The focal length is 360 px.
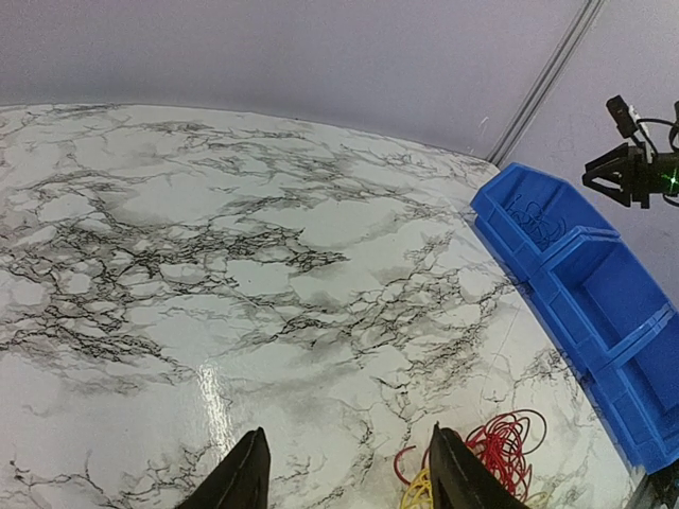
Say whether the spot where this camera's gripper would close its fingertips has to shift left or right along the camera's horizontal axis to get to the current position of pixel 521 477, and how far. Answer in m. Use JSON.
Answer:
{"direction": "right", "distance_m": 0.148}

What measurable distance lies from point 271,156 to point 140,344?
30.9 cm

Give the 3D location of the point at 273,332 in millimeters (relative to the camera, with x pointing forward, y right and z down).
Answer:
(273, -57, 55)

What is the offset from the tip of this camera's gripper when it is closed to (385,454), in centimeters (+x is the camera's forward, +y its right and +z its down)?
(14.0, 2.8, 8.6)

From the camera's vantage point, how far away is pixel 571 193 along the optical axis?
1.848ft

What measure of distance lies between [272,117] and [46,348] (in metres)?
0.470

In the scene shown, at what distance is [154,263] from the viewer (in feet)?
0.893

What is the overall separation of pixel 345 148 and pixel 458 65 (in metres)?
0.320

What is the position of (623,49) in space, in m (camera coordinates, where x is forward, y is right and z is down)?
(0.533, 0.617, -0.473)

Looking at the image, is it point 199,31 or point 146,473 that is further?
point 199,31

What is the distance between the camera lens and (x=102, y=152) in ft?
1.111

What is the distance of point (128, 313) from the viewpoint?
233 mm

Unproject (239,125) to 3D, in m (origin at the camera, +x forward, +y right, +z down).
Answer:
(0.485, -0.157, -0.200)

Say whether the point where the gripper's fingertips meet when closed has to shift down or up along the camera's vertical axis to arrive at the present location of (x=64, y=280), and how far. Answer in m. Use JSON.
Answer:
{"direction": "up", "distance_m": 0.038}

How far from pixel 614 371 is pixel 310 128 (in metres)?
0.558

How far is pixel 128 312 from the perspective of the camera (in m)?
0.234

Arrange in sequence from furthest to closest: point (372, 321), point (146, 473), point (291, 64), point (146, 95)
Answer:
point (291, 64), point (146, 95), point (372, 321), point (146, 473)

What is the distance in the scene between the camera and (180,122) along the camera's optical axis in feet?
1.441

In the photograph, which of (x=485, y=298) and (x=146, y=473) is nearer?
(x=146, y=473)

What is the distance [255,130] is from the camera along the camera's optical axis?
1.604ft

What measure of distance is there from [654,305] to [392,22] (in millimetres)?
643

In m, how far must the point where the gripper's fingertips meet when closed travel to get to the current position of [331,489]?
0.145

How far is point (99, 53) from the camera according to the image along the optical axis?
0.372 metres

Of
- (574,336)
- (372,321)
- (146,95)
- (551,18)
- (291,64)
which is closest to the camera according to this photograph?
(372,321)

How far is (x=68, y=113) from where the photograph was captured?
0.364m

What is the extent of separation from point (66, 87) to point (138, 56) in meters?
0.126
